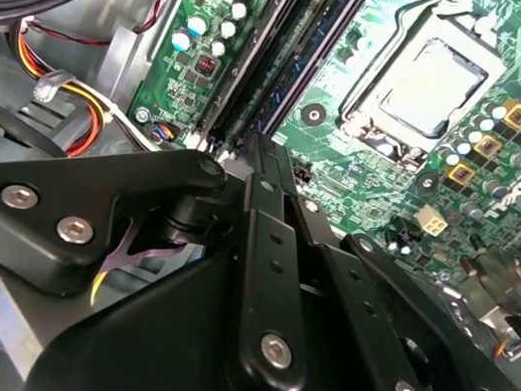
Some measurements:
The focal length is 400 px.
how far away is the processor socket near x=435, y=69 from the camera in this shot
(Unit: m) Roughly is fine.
Maybe 0.18 m.
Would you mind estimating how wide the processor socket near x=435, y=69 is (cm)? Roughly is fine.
About 5 cm, judging by the image.
